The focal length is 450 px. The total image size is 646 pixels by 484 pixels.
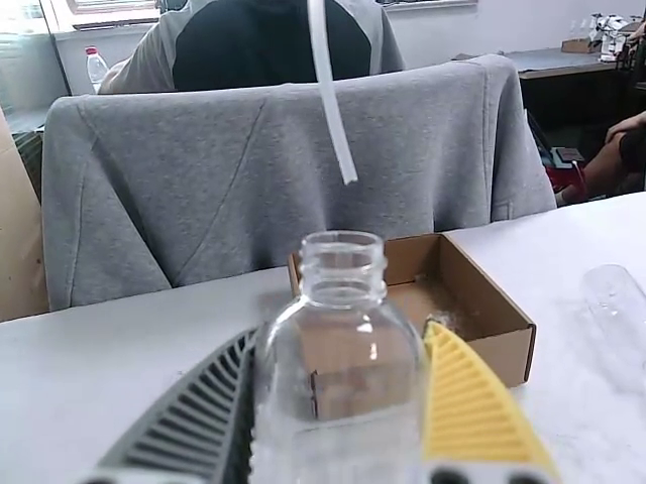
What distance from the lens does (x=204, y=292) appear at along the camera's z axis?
0.480 metres

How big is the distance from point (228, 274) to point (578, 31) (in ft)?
8.382

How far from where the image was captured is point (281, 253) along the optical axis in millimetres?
512

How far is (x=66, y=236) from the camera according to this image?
1.476 ft

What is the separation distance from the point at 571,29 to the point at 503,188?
2311 millimetres

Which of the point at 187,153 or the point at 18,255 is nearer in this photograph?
the point at 187,153

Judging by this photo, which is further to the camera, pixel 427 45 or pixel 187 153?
pixel 427 45

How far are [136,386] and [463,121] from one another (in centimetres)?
39.6

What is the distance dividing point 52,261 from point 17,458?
0.212 metres

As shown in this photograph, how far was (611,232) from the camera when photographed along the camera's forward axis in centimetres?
50.0

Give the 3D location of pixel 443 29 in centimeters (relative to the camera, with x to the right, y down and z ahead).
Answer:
(57.5, -103.2, 221.2)

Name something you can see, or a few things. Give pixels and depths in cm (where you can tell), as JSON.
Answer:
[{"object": "clear bottle", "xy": [337, 348]}, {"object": "cardboard box", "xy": [498, 314], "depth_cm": 33.8}]

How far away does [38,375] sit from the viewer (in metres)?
0.392

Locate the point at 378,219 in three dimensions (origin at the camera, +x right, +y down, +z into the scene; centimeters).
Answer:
(6.3, -2.8, 53.4)

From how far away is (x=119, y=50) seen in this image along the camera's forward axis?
1.931 meters

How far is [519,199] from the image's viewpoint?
1.769 ft

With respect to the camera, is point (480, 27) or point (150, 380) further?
point (480, 27)

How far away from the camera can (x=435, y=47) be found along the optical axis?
7.349ft
